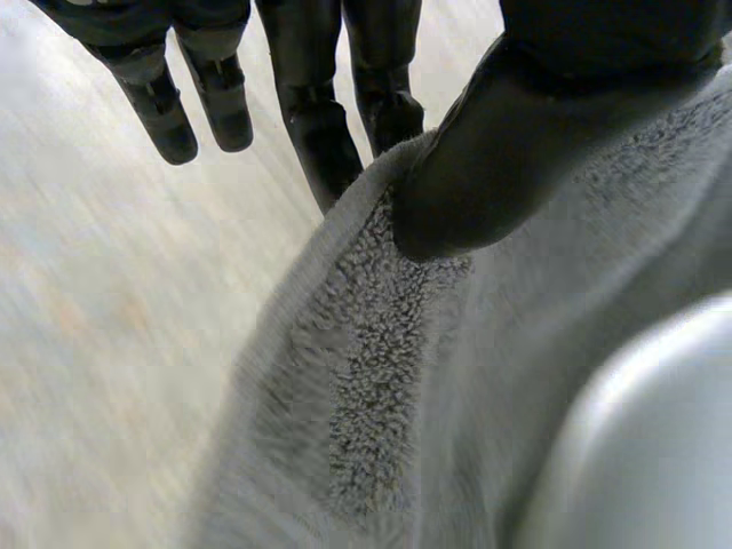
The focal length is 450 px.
**Question:** Report the depth value at the spot at pixel (181, 432). (in cm) Answer in JSON.
**Answer:** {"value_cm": 49.3}

**Question:** Distance from the spot at pixel (251, 310) to the spot at pixel (164, 183) in cm? Answer in JSON.
**Answer:** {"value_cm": 18.9}

**Question:** Give the depth of the spot at pixel (2, 292) relative to the camera. (in cm) Answer in JSON.
**Answer:** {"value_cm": 46.7}

**Question:** What's the spatial distance between the spot at pixel (2, 111) and the spot at pixel (2, 292) in cm? Answer in JSON.
**Answer:** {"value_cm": 20.8}

**Question:** Depth estimate for the spot at pixel (94, 154), please. (in cm) Answer in JSON.
**Answer:** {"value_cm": 52.7}

